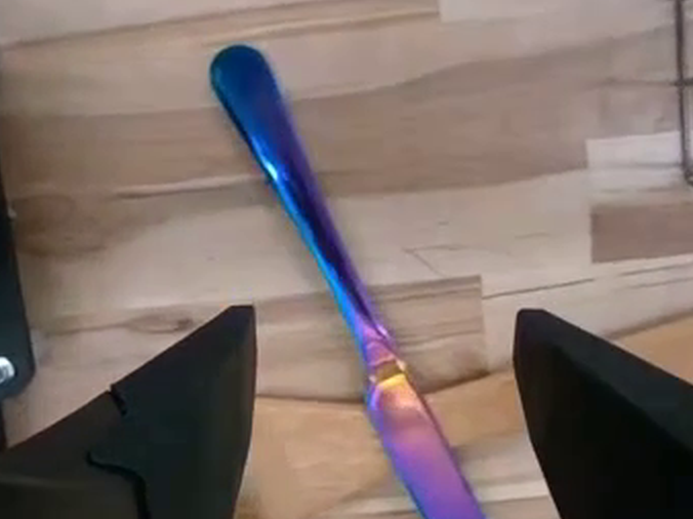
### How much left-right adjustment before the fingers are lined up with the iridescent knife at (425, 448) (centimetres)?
2.8 centimetres to the right.

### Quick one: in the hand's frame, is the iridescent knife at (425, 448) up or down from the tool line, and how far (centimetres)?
Shift 10.8 centimetres down.

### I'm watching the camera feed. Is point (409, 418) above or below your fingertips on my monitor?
Point (409, 418) appears below the fingertips in the image.

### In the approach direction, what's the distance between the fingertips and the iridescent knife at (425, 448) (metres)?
0.110 metres ahead.

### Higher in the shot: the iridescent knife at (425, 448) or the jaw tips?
The jaw tips are higher in the shot.

